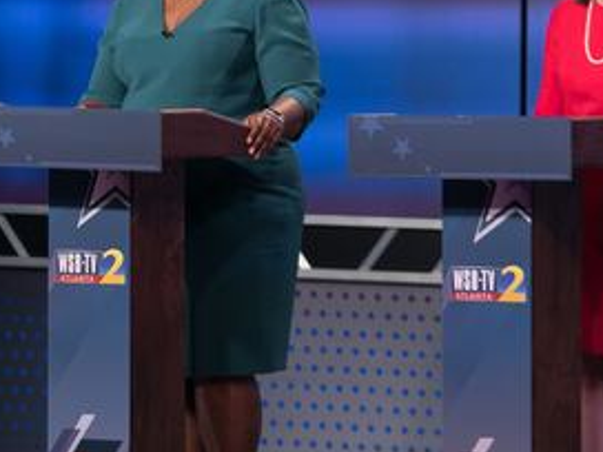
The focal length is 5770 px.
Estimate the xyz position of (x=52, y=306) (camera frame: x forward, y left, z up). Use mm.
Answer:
(12312, 533, -173)

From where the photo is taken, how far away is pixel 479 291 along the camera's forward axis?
453 inches

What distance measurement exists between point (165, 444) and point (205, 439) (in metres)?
0.68

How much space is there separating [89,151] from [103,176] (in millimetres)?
287

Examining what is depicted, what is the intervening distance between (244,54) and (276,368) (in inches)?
28.3

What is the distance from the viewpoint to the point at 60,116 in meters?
11.9

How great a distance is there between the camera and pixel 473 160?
11221 millimetres

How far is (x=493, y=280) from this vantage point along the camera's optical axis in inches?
452

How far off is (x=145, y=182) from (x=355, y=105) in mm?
4452

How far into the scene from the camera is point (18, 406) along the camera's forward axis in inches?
687

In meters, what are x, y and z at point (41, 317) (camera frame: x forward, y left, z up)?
(17.32, 0.78, -0.28)

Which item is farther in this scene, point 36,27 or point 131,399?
point 36,27

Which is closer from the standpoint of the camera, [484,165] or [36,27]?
[484,165]

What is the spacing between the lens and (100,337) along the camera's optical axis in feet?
40.0

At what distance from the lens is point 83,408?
12213mm

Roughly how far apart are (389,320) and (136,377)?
14.1ft

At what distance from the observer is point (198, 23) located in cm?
1270

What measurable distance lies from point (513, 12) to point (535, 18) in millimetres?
78

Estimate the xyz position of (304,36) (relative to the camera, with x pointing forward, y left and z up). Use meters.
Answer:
(12.68, -0.01, 0.42)

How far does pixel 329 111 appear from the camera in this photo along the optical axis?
16.7 metres

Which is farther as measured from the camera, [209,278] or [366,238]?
[366,238]
